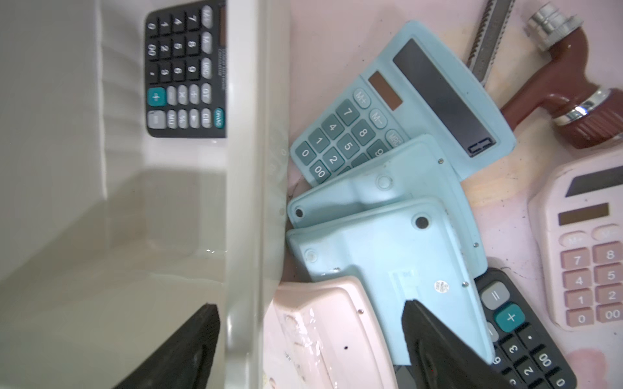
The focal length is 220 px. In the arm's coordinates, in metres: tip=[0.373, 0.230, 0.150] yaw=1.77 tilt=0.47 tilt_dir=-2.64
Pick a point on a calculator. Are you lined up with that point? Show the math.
Calculator: pixel (185, 71)
Spot straight below the gripper: (324, 256)
Offset right in the image: about -0.139 m
Offset up in the image: about 0.156 m
Image right, in the arm's axes = (cos(yaw), sin(yaw)) = (cos(1.77), sin(1.77)) = (-0.198, 0.980)
Image up, in the arm's axes = (-sin(yaw), cos(yaw)) = (-0.980, -0.198)
Move = offset right * image right + offset up * image up = -0.139 * (-0.198, 0.980) + 0.156 * (-0.980, -0.198) = (-0.125, -0.167) m
Target = tip + move = (0.373, 0.230) + (-0.125, -0.167) = (0.248, 0.063) m
Length of the move = sqrt((-0.125)^2 + (-0.167)^2) = 0.209 m
Lined up (within 0.02 m)? 0.209 >= 0.02, so no
